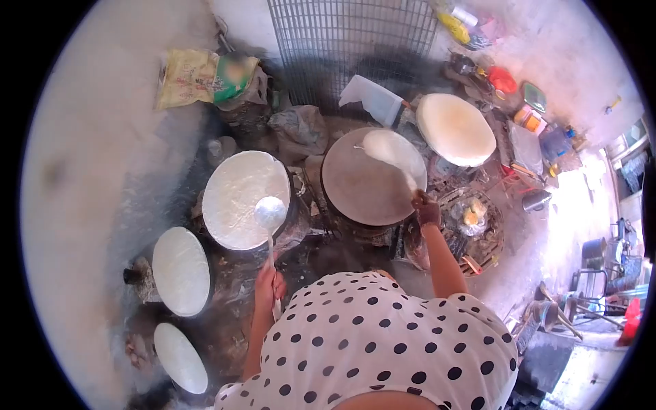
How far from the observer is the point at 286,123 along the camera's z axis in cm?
145.1

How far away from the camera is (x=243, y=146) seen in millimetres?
1680

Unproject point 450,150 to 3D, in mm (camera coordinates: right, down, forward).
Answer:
(432, -232, 712)

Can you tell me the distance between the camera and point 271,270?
475mm

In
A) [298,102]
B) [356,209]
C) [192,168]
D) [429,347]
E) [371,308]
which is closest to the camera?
[429,347]

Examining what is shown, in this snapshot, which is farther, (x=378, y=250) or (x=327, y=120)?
(x=327, y=120)

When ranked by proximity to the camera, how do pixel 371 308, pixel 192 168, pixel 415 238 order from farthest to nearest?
1. pixel 192 168
2. pixel 415 238
3. pixel 371 308

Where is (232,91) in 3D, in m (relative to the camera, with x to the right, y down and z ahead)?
(-0.660, -0.730, 1.012)

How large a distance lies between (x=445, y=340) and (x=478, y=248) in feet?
2.156

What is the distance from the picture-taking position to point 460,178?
1.504 m

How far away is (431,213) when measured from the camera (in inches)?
22.84

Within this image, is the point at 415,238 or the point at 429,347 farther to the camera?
the point at 415,238

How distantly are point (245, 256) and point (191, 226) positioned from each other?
69.5 cm

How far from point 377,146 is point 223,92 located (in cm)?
103.0

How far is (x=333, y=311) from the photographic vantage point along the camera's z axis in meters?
0.308

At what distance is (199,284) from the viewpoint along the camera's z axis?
2.065 ft

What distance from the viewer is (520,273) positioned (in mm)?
1126

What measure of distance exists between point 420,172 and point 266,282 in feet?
2.003

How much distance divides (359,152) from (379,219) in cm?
24.7

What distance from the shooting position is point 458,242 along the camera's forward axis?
69.2 cm

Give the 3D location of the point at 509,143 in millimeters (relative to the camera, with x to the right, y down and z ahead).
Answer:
(1012, -398, 888)

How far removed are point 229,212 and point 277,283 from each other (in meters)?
0.378
